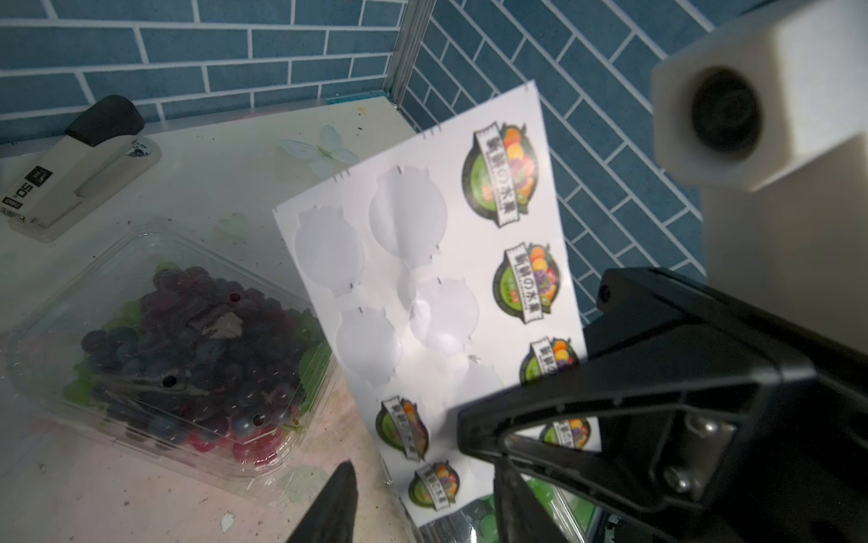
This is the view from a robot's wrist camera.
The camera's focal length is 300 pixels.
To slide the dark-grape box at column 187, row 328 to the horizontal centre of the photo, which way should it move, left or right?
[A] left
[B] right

B

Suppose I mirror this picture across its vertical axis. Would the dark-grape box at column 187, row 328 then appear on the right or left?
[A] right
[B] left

A

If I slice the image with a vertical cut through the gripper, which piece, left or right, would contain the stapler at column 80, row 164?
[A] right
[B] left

B

